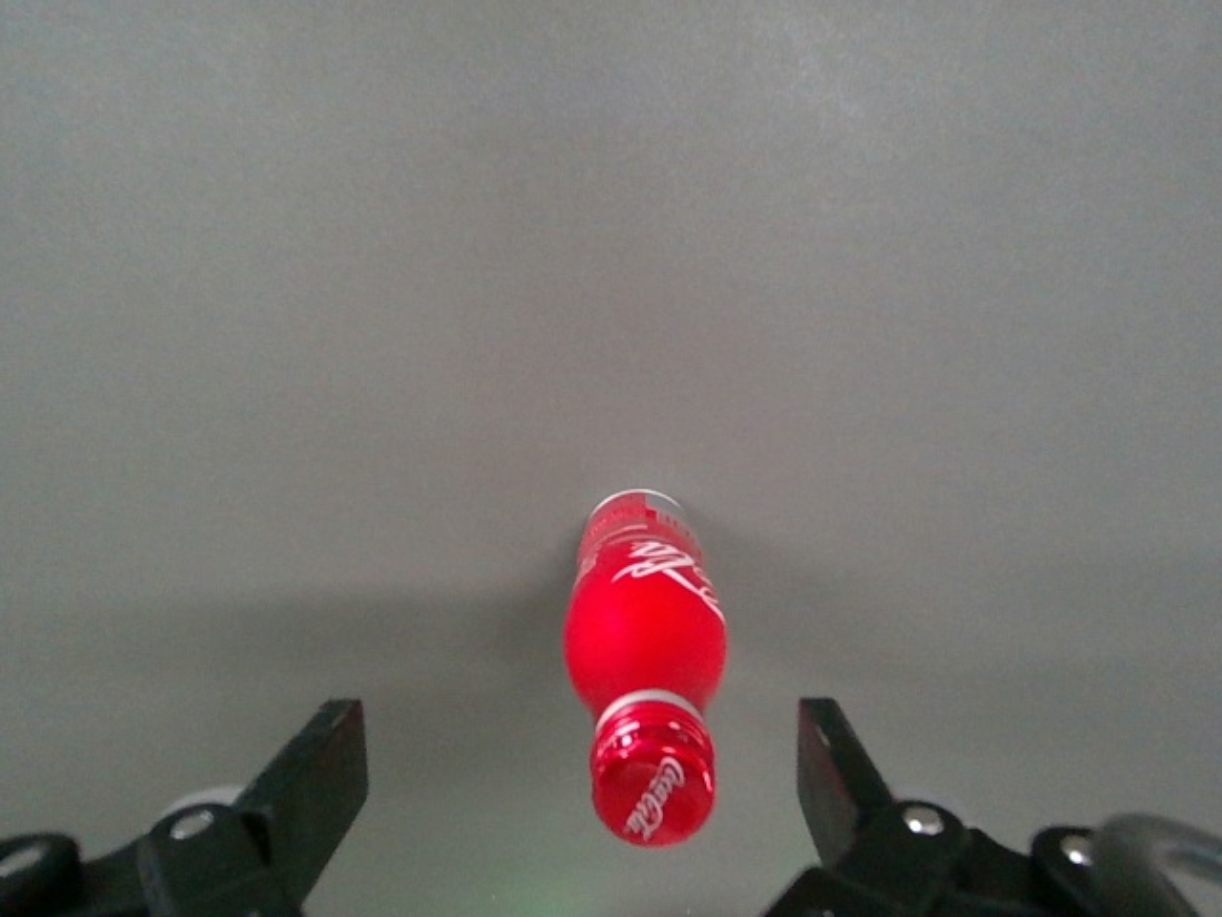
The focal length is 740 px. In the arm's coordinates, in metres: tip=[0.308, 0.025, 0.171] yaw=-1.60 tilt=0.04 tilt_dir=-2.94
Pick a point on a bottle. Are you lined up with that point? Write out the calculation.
Bottle: pixel (646, 625)
Spot straight below the gripper: (586, 599)
Error right in the image ~ 0.017 m
Error up in the image ~ -0.001 m
Image right, in the arm's axes = (cos(yaw), sin(yaw)) = (cos(-1.60), sin(-1.60)) = (-0.029, -1.000)
Image up, in the arm's axes = (-sin(yaw), cos(yaw)) = (1.000, -0.029)
Move = error right * image right + error up * image up = 0.017 * (-0.029, -1.000) + (-0.001) * (1.000, -0.029) = (-0.001, -0.017) m
New position = tip + move = (0.308, 0.025) + (-0.001, -0.017) = (0.307, 0.008) m
Length of the move = sqrt((-0.001)**2 + (-0.017)**2) = 0.017 m
Lined up (within 0.02 m)? 0.017 < 0.02, so yes
